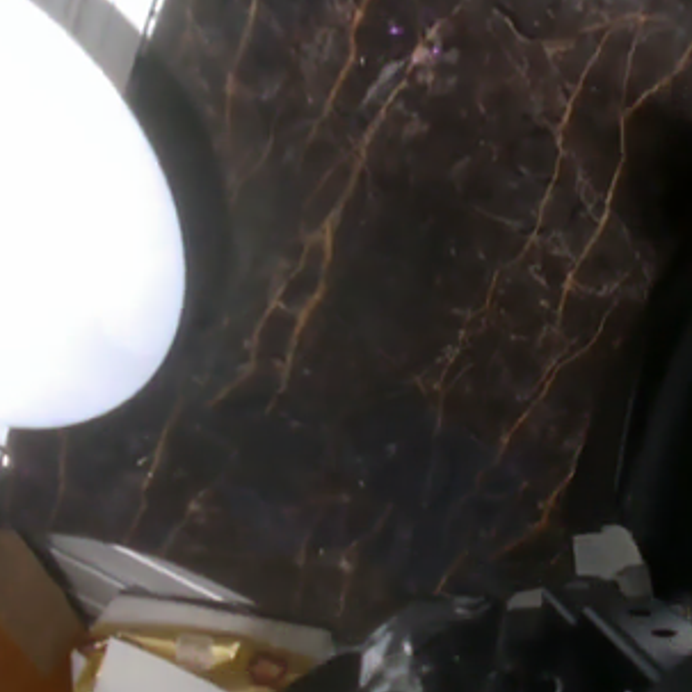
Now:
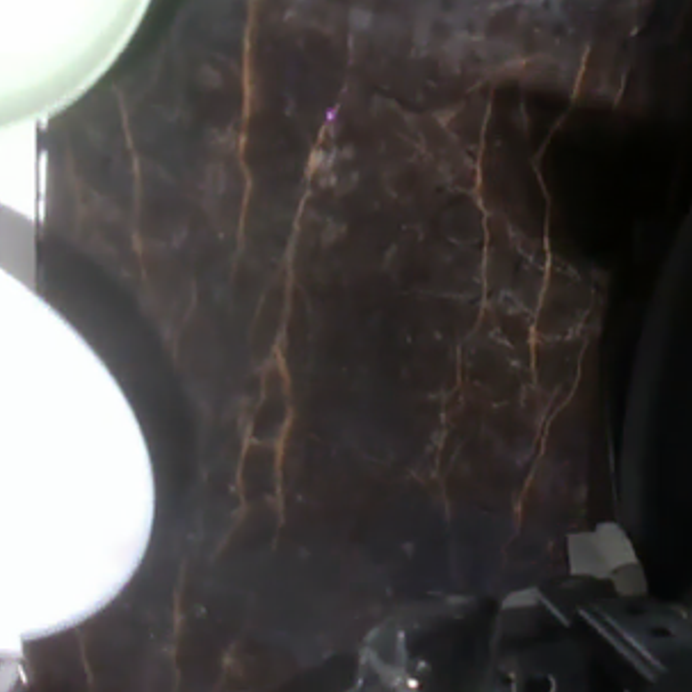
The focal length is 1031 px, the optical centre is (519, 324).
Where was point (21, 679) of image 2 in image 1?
[0, 464]
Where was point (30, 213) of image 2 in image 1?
[140, 27]
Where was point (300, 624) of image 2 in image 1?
[269, 491]
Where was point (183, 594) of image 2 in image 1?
[171, 430]
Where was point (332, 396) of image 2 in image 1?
[366, 283]
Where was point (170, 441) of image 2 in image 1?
[202, 282]
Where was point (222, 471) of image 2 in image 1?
[242, 324]
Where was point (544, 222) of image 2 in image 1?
[613, 177]
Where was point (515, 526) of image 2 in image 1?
[497, 458]
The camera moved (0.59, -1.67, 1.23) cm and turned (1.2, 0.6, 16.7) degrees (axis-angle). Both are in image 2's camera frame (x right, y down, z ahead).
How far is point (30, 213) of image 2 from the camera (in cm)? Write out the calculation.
Match in image 1: (140, 27)
Lens distortion: small
Corrected for the turn = (140, 27) rotated by (-1.2, -0.6, -16.7) degrees = (63, 171)
Shift in y = 171 - 213 = -42 px
Pixels from centre = 171 - 324 = -153 px
Depth = (focal length · move down - pixels from centre · move ahead) / shift = (1031 · (-1.67) - (-153) · 1.23) / (-42) = (-1721.77 - (-188.19)) / (-42) = -1533.58 / (-42) = 36.5 cm
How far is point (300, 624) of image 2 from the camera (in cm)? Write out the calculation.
Match in image 1: (269, 491)
Lens distortion: small
Corrected for the turn = (269, 491) rotated by (-1.2, -0.6, -16.7) degrees = (319, 580)
Shift in y = 580 - 624 = -44 px
Pixels from centre = 580 - 324 = 256 px
Depth = (focal length · move down - pixels from centre · move ahead) / shift = (1031 · (-1.67) - 256 · 1.23) / (-44) = (-1721.77 - 314.88) / (-44) = -2036.65 / (-44) = 46.3 cm
